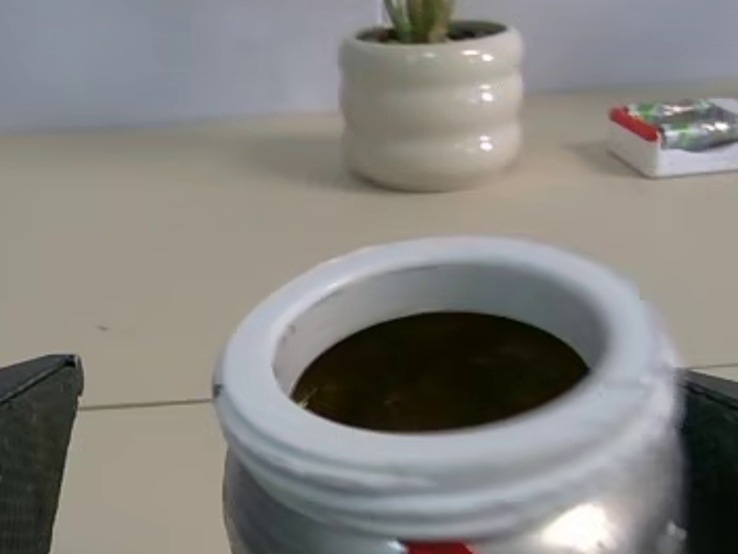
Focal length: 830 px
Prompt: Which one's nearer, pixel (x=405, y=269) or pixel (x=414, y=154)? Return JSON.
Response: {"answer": "pixel (x=405, y=269)"}

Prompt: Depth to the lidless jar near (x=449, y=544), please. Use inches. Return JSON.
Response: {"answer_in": 2.5}

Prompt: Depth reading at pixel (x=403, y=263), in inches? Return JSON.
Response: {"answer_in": 3.5}

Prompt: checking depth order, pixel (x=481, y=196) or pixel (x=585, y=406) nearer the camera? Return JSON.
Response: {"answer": "pixel (x=585, y=406)"}

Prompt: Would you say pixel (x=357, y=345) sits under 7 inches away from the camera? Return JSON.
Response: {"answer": true}

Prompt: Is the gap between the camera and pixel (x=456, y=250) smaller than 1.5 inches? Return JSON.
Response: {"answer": false}

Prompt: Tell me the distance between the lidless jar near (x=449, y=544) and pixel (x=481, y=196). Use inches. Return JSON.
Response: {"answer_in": 14.9}

